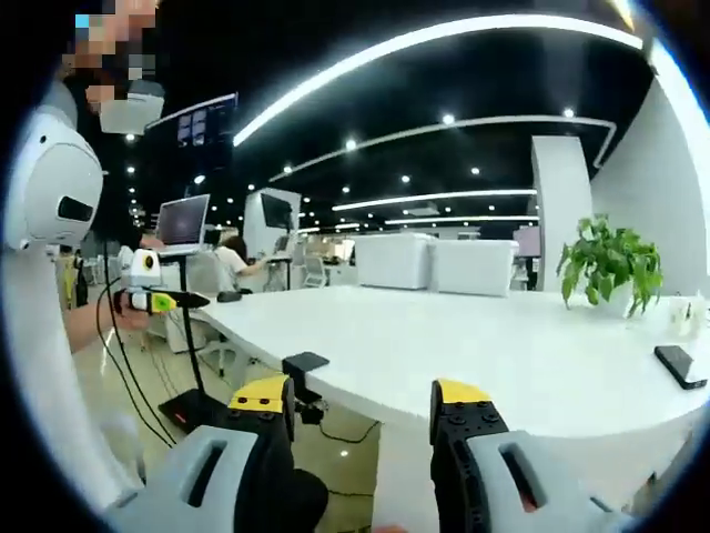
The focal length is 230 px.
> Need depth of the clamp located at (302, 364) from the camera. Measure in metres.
It's 0.288 metres away.
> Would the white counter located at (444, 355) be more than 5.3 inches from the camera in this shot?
yes
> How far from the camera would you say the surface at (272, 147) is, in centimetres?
It's roughly 339.9 centimetres from the lens.
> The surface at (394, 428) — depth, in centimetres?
Roughly 20.0 centimetres from the viewpoint.
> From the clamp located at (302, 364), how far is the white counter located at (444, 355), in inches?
8.4 inches or so.
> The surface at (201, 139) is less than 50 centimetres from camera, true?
no
